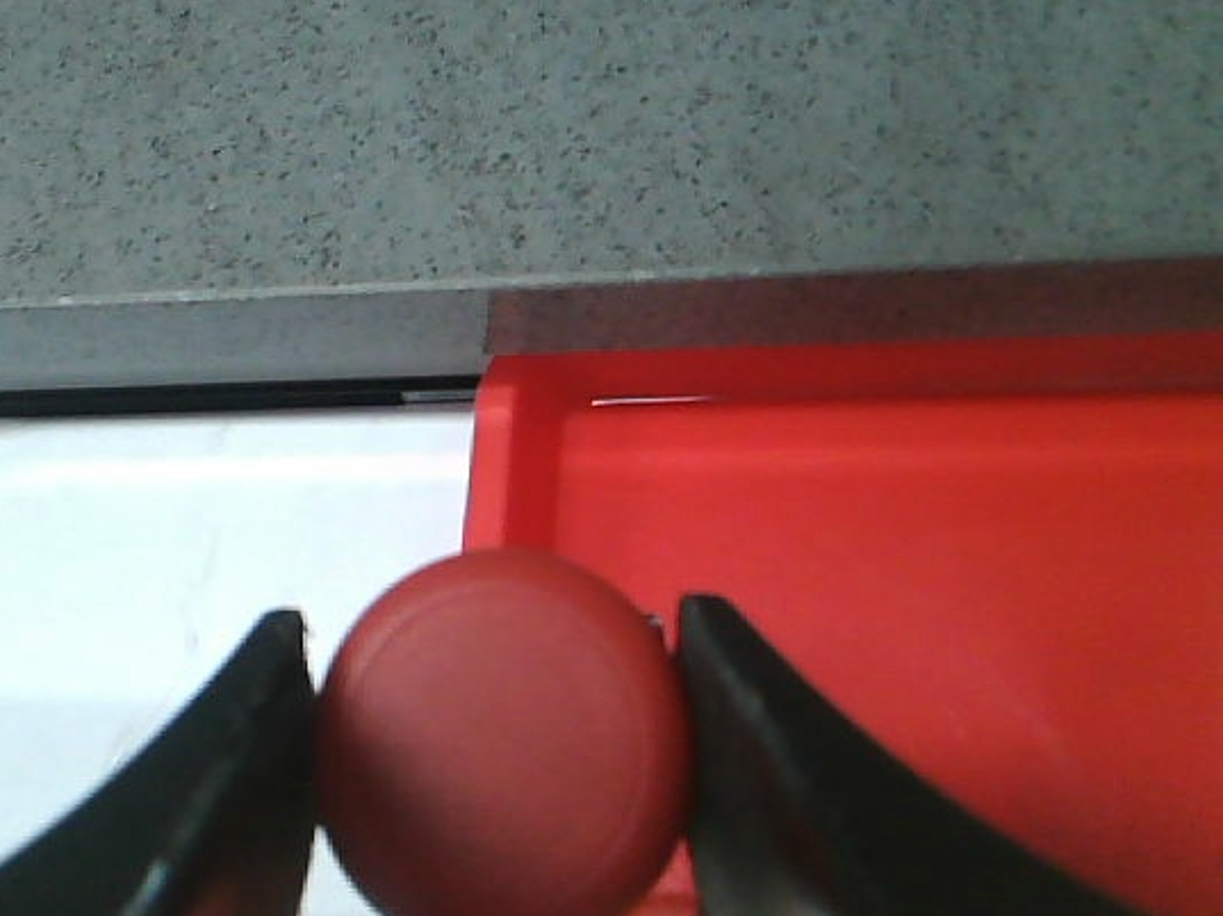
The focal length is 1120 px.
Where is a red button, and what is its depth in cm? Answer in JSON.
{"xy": [506, 743], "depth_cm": 9.8}
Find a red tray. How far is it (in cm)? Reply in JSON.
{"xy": [905, 550], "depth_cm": 34.5}
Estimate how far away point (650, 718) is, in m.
0.090
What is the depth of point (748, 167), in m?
0.315
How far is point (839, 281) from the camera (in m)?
0.297
